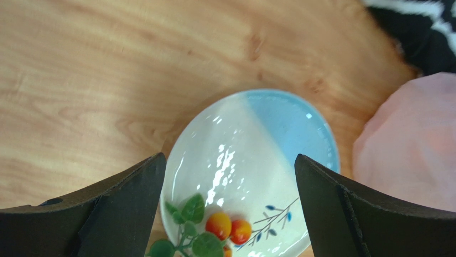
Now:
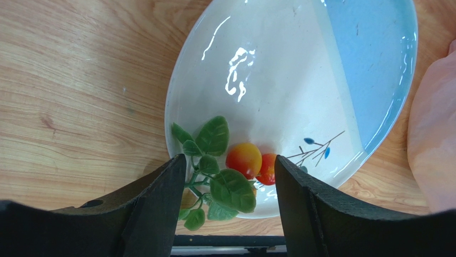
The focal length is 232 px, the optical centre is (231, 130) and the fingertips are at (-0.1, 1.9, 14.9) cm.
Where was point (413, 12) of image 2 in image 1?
[322, 121]
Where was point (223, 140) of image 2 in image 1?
[201, 211]
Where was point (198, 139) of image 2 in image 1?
[184, 211]
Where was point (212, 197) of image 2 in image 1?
[194, 255]
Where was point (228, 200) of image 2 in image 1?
[205, 255]
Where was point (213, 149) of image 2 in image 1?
[195, 218]
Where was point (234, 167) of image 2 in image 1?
[210, 230]
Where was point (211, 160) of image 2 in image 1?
[193, 226]
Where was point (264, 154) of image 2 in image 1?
[233, 220]
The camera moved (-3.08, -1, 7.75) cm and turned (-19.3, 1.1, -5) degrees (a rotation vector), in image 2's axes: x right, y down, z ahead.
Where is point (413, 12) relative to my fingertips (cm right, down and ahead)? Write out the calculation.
Match in image 1: (322, 121)
Lens distortion: small
With the camera's turn undone = (322, 121) rotated by (19.3, -1.1, 5) degrees = (327, 48)
Parallax in x = 327 - 413 = -86 px
Pixels from centre = 327 - 231 = 96 px
Depth = (focal length · move right - pixels from centre · move ahead) / parallax = (232 · (-3.08) - 96 · 7.75) / (-86) = (-714.56 - 744) / (-86) = -1458.56 / (-86) = 17.0 cm
Right of the camera ≈ 13.5 cm
Down from the camera ≈ -8.8 cm
Offset = (right, down, depth) - fingertips = (13.5, -8.8, 17.0) - (-0.1, 1.9, 14.9) = (13.6, -10.7, 2.1) cm
Between the fingers? no
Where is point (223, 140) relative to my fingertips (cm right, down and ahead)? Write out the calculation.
Match in image 1: (201, 211)
Lens distortion: small
With the camera's turn undone = (201, 211) rotated by (19.3, -1.1, 5) degrees = (195, 127)
Parallax in x = 195 - 223 = -28 px
Pixels from centre = 195 - 231 = -36 px
Depth = (focal length · move right - pixels from centre · move ahead) / parallax = (232 · (-3.08) - (-36) · 7.75) / (-28) = (-714.56 - (-279)) / (-28) = -435.56 / (-28) = 15.6 cm
Right of the camera = (x - centre x) · depth / focal length = (223 - 231) · 15.6 / 232 = -0.5 cm
Down from the camera = (y - centre y) · depth / focal length = (140 - 130) · 15.6 / 232 = 0.7 cm
Offset = (right, down, depth) - fingertips = (-0.5, 0.7, 15.6) - (-0.1, 1.9, 14.9) = (-0.4, -1.2, 0.7) cm
Between the fingers? maybe
